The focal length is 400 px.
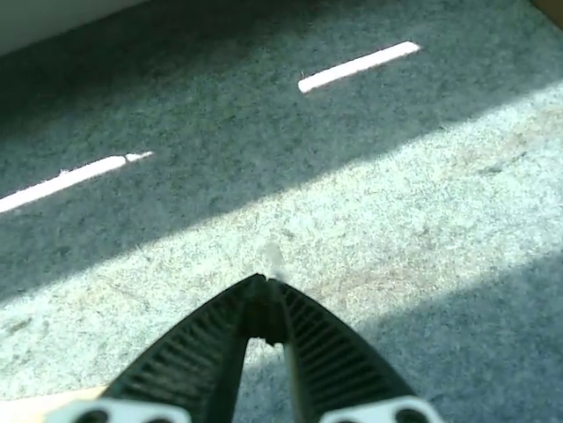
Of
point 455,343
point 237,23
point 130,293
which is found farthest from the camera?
point 237,23

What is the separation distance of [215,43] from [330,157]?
0.144 metres

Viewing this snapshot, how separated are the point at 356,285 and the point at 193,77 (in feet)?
0.651

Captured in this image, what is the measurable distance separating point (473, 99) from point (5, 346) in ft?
1.034

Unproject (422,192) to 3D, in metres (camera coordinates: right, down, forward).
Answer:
(0.075, -0.011, 0.229)

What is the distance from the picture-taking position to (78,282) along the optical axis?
9.24 inches

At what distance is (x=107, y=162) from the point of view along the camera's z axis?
0.274 meters

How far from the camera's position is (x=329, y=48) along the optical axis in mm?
292

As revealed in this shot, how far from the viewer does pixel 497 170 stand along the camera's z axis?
22.8 cm

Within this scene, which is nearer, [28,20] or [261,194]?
[261,194]

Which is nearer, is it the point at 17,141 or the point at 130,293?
the point at 130,293

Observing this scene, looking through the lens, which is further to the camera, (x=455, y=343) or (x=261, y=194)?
(x=261, y=194)

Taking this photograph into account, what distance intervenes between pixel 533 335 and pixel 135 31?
1.161 ft

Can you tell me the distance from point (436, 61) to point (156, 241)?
0.220 m

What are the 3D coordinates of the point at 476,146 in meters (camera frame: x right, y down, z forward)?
(0.110, -0.039, 0.238)

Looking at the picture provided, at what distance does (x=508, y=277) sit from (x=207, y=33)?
0.276 meters

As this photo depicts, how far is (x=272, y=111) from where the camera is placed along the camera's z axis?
0.273 meters

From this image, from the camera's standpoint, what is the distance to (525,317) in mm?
191

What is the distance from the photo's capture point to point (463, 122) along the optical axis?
9.72 inches

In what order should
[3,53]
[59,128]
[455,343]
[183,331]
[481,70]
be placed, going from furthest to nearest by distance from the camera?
[3,53]
[59,128]
[481,70]
[455,343]
[183,331]

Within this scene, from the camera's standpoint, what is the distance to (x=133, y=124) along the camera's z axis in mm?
287

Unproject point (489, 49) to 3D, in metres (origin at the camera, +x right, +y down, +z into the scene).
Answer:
(0.134, -0.110, 0.270)

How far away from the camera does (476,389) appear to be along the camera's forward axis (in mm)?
181
